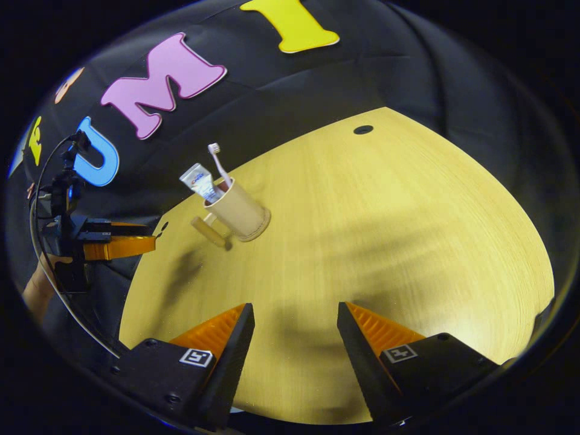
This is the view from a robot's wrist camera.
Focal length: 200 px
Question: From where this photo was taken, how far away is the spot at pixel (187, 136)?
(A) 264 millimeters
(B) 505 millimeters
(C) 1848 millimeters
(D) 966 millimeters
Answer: (B)

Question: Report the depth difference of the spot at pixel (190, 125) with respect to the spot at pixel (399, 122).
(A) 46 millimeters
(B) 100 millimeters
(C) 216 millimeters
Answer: (B)

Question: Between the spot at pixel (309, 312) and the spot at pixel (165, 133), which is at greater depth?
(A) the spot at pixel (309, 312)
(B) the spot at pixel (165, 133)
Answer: (B)

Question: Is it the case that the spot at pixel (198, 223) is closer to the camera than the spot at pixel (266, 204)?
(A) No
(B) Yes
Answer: (B)

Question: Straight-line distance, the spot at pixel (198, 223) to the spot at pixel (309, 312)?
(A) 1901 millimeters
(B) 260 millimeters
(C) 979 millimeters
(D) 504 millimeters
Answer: (B)

